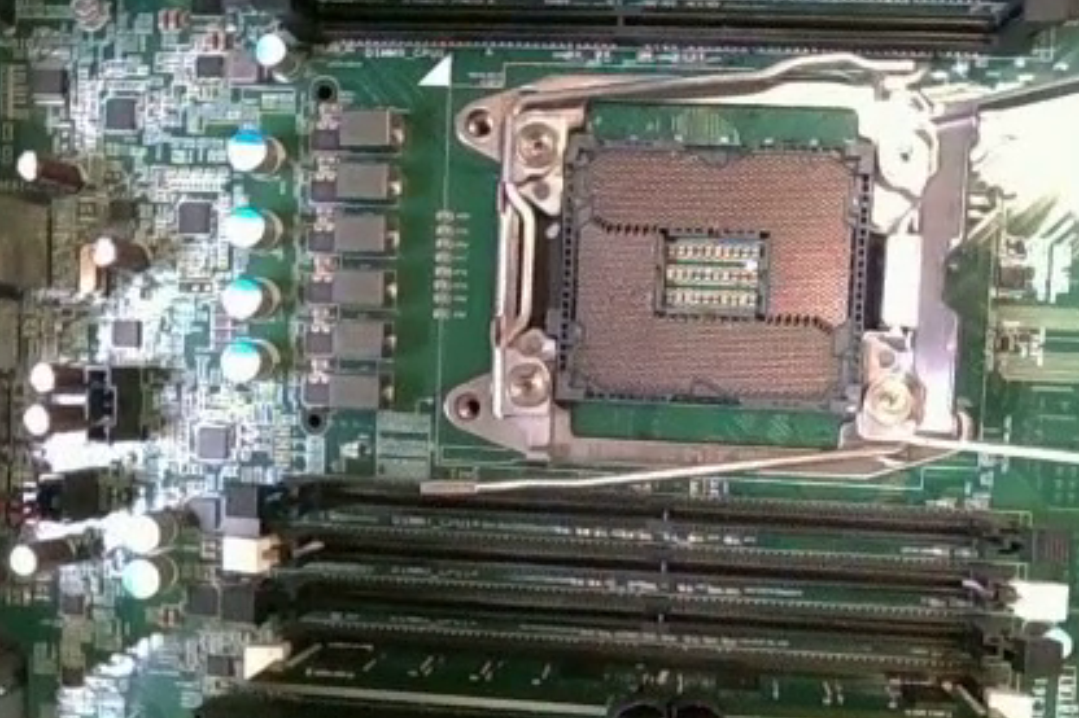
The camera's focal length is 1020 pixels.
Jaw opening for the empty processor socket?
Options: 0.059 meters | 0.088 meters | 0.198 meters | 0.132 meters
0.059 meters
Give an estimate of the distance between the empty processor socket at (711,270) and the ram at (540,670).
Options: 0.050 meters | 0.029 meters | 0.085 meters
0.085 meters
